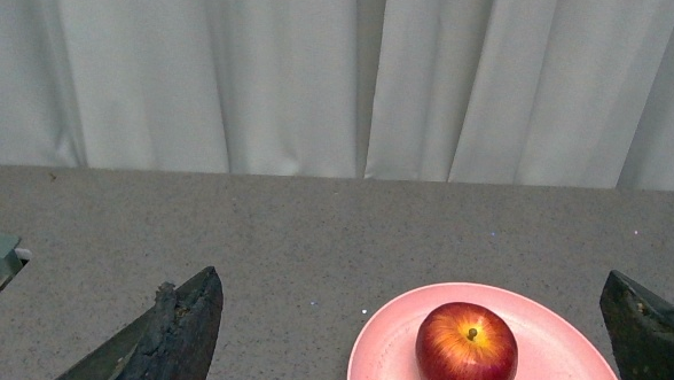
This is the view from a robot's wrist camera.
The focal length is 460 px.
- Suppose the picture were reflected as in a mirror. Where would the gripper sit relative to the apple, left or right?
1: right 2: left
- 1: right
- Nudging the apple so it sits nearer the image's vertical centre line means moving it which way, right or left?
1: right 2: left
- 2: left
